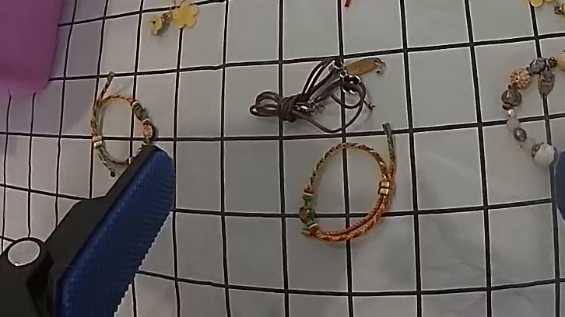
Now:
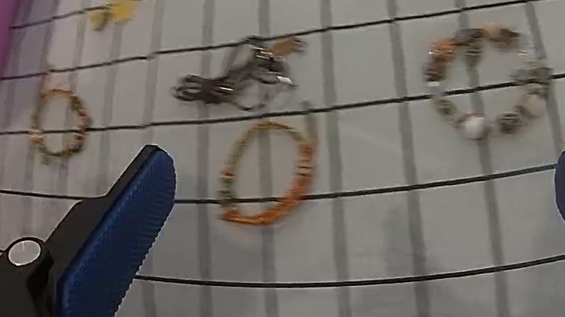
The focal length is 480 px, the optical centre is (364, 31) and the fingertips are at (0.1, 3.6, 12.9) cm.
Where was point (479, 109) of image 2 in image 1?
[550, 137]
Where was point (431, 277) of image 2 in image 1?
[494, 288]
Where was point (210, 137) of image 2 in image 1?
[286, 153]
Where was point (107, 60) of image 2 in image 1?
[171, 67]
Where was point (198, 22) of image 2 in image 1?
[268, 34]
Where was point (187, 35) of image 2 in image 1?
[257, 47]
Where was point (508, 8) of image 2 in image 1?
out of view
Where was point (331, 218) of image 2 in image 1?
[406, 235]
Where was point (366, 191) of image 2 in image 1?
[441, 210]
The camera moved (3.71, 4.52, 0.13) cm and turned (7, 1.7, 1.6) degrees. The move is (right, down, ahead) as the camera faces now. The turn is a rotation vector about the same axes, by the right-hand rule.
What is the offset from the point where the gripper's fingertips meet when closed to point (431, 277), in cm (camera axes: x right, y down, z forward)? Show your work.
Same point in image 1: (494, 288)
Lens distortion: too large to triangulate
Depth: about 20.8 cm
Right of the camera: about 3.2 cm
Down from the camera: about 11.9 cm
Offset = (right, down, depth) - fingertips = (3.2, 11.9, 20.8) - (0.1, 3.6, 12.9) = (3.1, 8.3, 7.9) cm
Between the fingers? no
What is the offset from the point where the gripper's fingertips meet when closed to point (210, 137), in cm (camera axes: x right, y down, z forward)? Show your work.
Same point in image 1: (286, 153)
Lens distortion: small
Without the rotation = (286, 153) rotated by (-7, -1.7, -1.6) degrees = (272, 221)
Disparity in y = 221 - 137 = 84 px
Pixels from centre = 221 - 31 = 190 px
Depth = (focal length * move down - pixels from centre * move ahead) / disparity = (480 * 4.52 - 190 * 0.13) / 84 = (2169.6 - 24.7) / 84 = 2144.9 / 84 = 25.5 cm
Right of the camera: about -8.7 cm
Down from the camera: about 6.0 cm
Offset = (right, down, depth) - fingertips = (-8.7, 6.0, 25.5) - (0.1, 3.6, 12.9) = (-8.8, 2.4, 12.6) cm
Between the fingers? no
